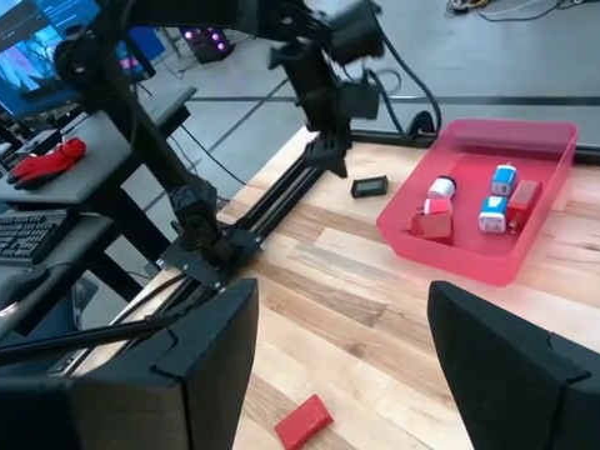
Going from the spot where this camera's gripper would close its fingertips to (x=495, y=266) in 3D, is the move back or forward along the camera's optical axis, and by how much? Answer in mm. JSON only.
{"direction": "forward", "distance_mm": 359}

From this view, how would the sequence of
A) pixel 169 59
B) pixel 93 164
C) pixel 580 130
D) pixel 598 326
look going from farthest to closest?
pixel 169 59
pixel 580 130
pixel 93 164
pixel 598 326

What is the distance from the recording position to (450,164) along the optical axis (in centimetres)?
67.7

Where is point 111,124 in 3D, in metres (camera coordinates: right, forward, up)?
(-0.562, 1.215, 0.301)

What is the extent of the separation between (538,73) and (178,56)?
5.22 meters

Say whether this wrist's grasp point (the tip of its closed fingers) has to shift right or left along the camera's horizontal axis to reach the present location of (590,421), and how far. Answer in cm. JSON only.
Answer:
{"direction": "right", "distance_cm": 2.7}

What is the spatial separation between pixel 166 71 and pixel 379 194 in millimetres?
5982

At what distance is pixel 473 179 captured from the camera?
641 millimetres

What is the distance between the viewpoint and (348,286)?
1.968ft

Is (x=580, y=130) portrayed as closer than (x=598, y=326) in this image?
No

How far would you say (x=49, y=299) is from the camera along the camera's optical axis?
87.5 centimetres

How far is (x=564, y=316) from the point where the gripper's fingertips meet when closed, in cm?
44.3

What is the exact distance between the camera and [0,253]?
1.02 m

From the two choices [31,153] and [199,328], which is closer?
[199,328]

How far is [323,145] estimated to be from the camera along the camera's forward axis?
57.0 centimetres

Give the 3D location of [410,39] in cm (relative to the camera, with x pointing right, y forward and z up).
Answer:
(96.3, 348.8, 161.3)

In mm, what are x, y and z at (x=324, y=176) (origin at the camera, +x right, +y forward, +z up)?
(50, 823, 98)

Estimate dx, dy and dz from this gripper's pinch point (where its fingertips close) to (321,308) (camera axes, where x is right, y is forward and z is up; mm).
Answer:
(20, 483, -103)

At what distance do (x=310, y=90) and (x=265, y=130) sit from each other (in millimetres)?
2894

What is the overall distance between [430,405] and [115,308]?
5.568ft

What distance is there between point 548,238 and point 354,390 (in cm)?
31.6

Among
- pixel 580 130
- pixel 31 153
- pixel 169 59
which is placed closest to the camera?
pixel 31 153

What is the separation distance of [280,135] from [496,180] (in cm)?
272.2

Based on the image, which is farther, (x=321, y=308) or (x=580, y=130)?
(x=580, y=130)

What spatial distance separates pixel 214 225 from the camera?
2.175 ft

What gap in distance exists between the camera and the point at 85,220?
39.93 inches

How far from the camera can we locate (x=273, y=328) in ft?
1.98
